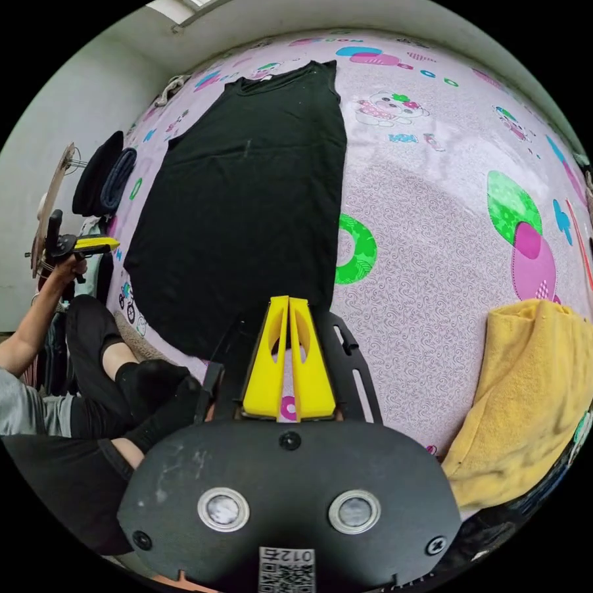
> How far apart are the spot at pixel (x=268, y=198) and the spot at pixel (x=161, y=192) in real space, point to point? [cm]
53.2 centimeters.
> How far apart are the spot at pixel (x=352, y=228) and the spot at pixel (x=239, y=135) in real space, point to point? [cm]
49.7 centimeters.
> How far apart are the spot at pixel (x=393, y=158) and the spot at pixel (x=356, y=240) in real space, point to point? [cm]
23.8 centimeters.
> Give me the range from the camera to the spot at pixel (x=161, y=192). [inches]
22.0 inches.
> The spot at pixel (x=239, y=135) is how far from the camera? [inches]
17.9 inches.
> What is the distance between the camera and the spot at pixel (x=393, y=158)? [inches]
13.0 inches.
